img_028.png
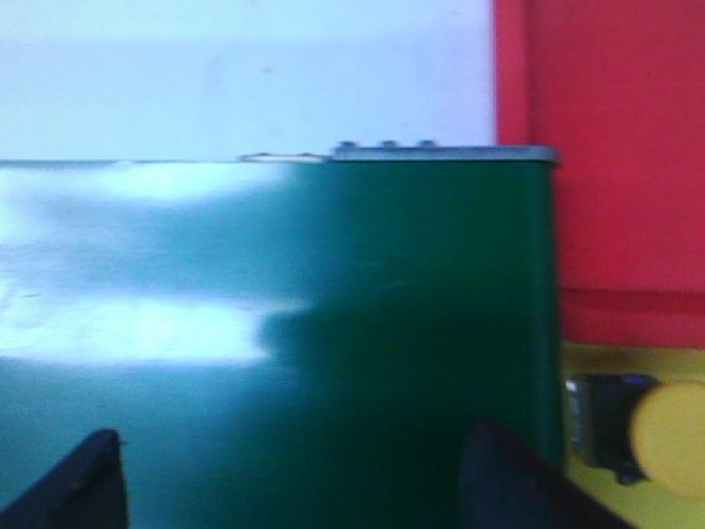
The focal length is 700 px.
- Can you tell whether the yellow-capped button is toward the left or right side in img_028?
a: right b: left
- a
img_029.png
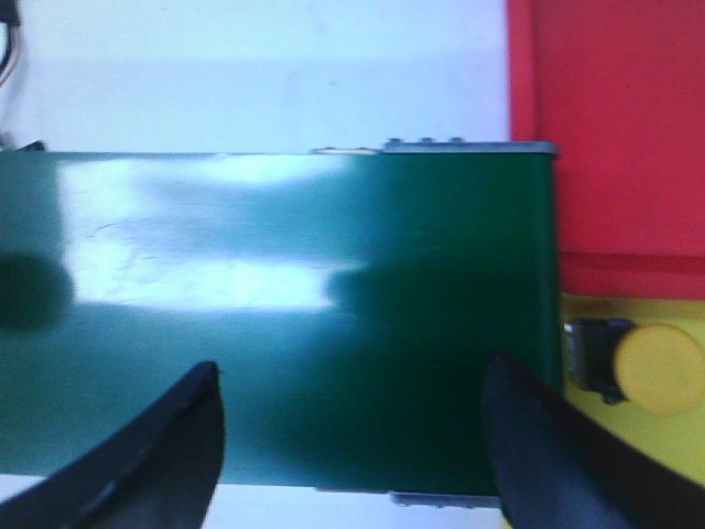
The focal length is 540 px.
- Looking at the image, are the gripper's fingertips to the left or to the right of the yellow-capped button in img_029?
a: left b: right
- a
